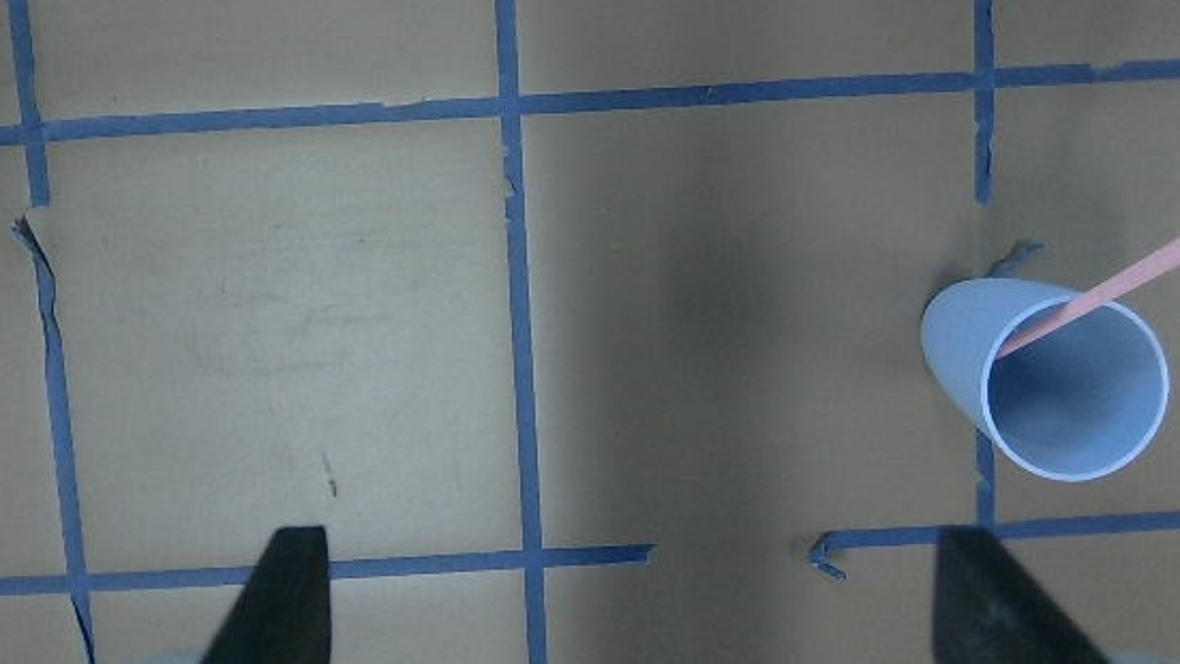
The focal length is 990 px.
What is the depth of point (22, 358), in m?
0.514
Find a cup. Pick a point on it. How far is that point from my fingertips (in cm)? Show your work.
Where the fingertips would meet: pixel (624, 550), depth ≈ 16.0 cm
Cup: pixel (1056, 384), depth ≈ 47.9 cm
Forward = object depth − fingertip depth = 47.9 − 16.0 = 31.9 cm
Right of the fingertips ≈ 23.3 cm
Down from the fingertips ≈ 3.4 cm
Straight-line distance = √(forward² + right² + down²) = √(31.9² + 23.3² + 3.4²) = 39.6 cm
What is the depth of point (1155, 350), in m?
0.410
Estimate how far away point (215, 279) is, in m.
0.512
